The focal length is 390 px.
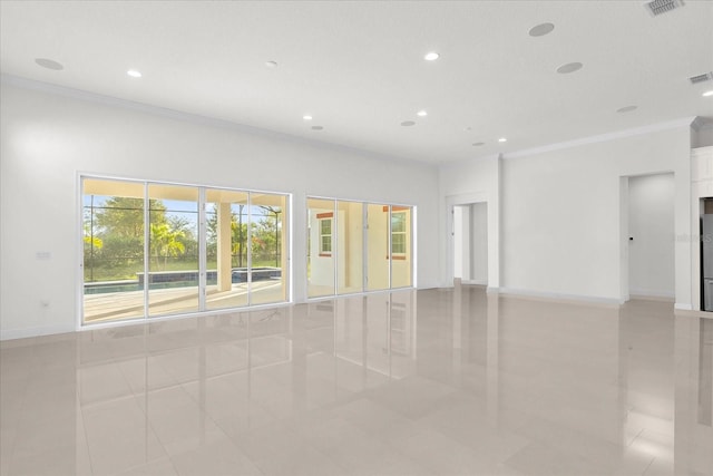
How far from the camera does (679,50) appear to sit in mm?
4746

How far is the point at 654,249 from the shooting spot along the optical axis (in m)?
9.35

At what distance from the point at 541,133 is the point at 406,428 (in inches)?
295

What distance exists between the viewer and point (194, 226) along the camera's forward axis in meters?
7.84

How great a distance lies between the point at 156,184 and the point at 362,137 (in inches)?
167

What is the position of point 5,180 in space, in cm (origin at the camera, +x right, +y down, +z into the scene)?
(-496, -82, 554)

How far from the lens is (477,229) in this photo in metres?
12.5

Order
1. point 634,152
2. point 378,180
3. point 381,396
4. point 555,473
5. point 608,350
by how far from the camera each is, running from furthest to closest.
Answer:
point 378,180, point 634,152, point 608,350, point 381,396, point 555,473

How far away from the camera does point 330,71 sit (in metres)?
5.38

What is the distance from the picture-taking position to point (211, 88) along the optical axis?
19.4ft

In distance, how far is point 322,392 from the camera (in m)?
3.51

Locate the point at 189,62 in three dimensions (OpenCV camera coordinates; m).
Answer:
(-2.16, -2.27, 5.08)

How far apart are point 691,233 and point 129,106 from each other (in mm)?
10243

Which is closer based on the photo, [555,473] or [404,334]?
[555,473]

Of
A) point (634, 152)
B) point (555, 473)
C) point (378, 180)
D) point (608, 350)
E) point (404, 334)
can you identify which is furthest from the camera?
point (378, 180)

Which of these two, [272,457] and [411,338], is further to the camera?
[411,338]

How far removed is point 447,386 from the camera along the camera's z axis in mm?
3635

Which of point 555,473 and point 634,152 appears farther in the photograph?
point 634,152

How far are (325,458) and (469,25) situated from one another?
431 cm

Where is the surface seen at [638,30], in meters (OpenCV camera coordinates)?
(3.10, -2.27, 4.30)

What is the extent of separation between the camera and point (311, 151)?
884 cm

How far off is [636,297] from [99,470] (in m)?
10.7

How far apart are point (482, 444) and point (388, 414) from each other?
751 mm
